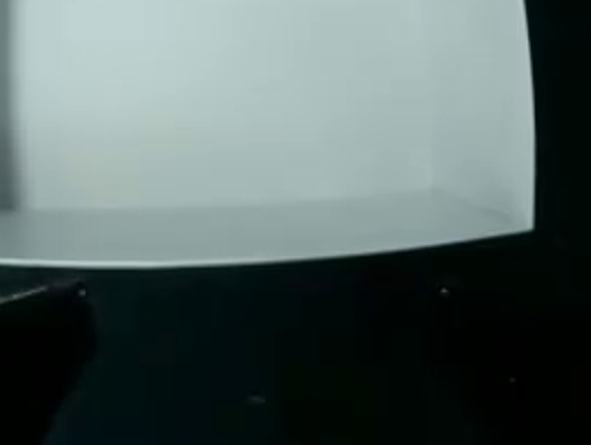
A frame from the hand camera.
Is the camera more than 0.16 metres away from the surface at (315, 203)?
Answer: yes
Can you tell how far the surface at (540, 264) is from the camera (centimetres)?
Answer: 38.3 centimetres
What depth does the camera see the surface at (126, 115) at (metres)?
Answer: 0.327 metres
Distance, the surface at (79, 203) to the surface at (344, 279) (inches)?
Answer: 8.3 inches
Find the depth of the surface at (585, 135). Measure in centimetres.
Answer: 36.3 centimetres
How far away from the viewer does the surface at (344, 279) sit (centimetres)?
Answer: 36.7 centimetres
